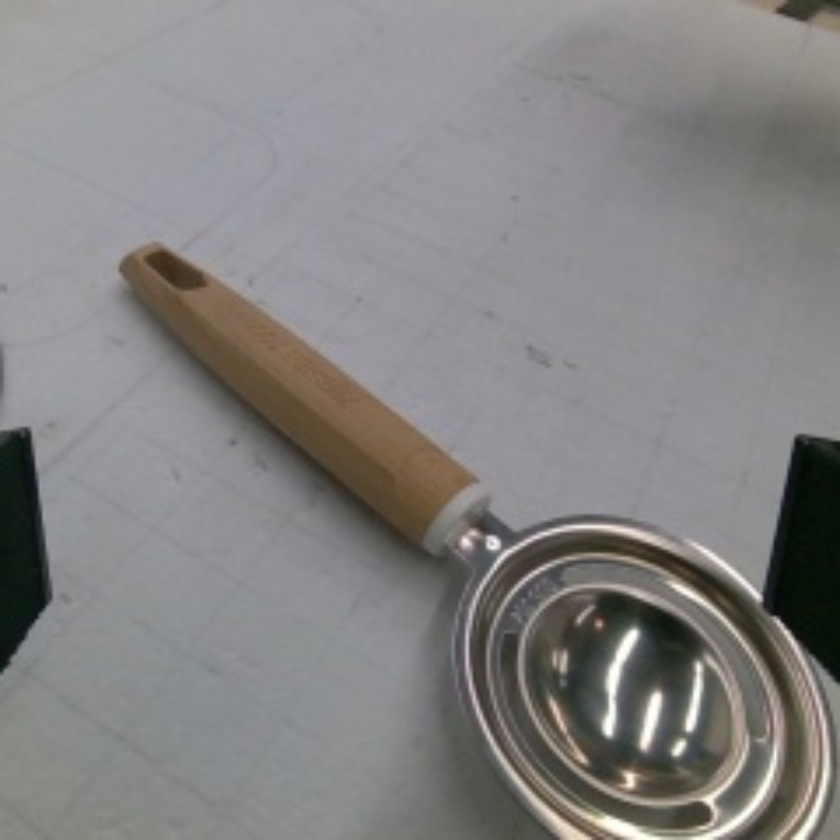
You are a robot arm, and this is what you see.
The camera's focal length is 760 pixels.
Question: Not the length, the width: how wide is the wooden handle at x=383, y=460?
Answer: I'd say 1.9 cm.

